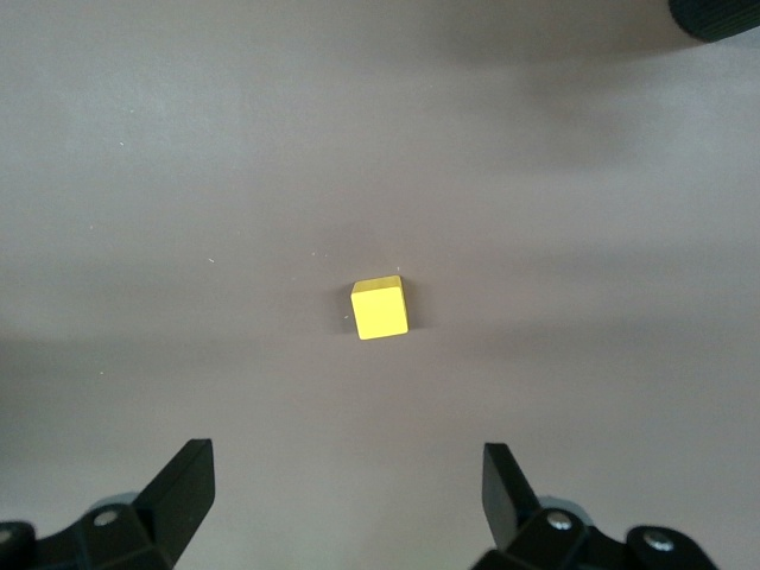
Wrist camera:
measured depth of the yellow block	0.447 metres.
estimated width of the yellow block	0.049 metres.
